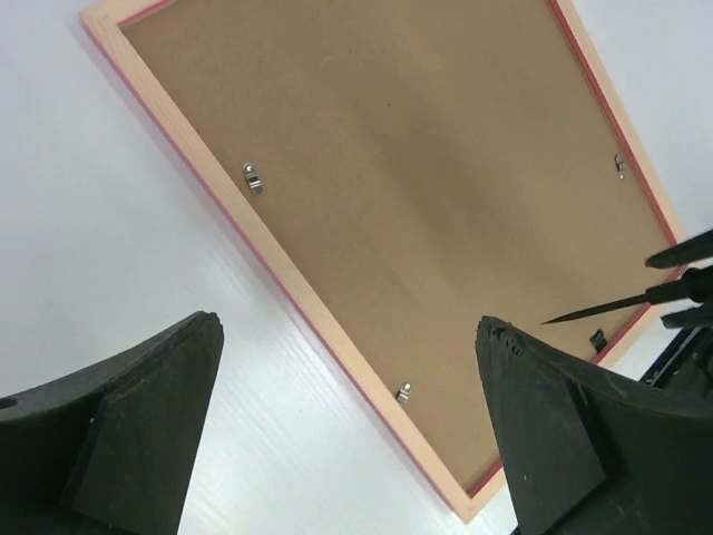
<question>Pixel (431, 499) vs pixel (212, 151): how much deeper into the scene is the first in m?</question>
<answer>0.063 m</answer>
<question>In the actual world, pixel (535, 287) is how far from pixel (469, 56) in m?</question>
<answer>0.197 m</answer>
<question>How far off is pixel (431, 499) from pixel (212, 151) in m?</question>
<answer>0.310 m</answer>
